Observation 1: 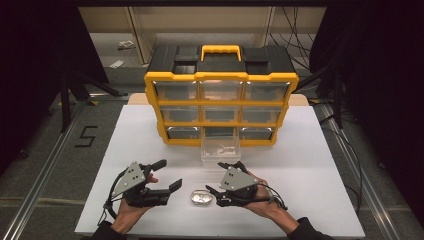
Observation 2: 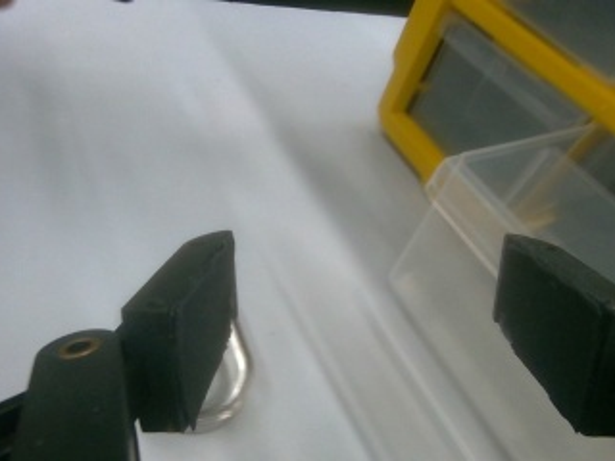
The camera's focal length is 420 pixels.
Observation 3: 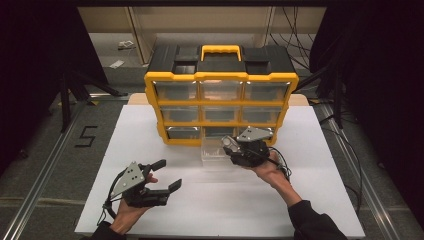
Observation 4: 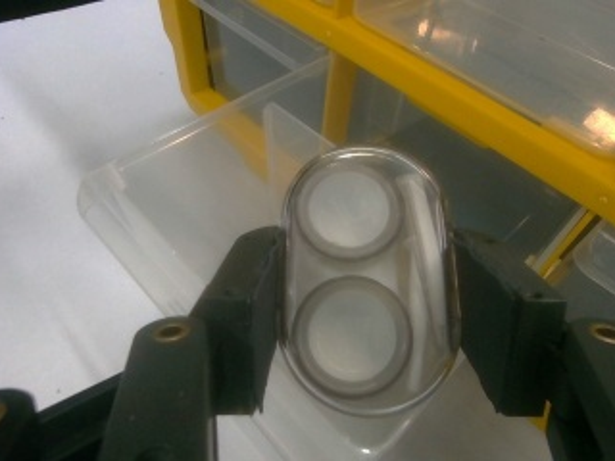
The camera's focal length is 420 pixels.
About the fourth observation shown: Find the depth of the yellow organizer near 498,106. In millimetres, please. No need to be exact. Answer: 140 millimeters
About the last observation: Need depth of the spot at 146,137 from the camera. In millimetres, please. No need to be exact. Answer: 298 millimeters
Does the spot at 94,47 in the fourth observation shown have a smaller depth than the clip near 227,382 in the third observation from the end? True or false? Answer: False
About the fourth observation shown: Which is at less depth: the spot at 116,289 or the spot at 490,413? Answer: The spot at 490,413
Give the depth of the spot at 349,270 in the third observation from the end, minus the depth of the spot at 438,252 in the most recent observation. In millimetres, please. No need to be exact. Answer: 160 millimeters
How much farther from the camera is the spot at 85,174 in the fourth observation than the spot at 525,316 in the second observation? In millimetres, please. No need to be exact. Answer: 198 millimeters
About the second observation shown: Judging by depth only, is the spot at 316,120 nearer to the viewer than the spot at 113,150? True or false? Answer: False
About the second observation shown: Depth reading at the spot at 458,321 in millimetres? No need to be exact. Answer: 199 millimeters
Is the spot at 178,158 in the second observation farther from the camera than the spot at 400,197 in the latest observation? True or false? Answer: True
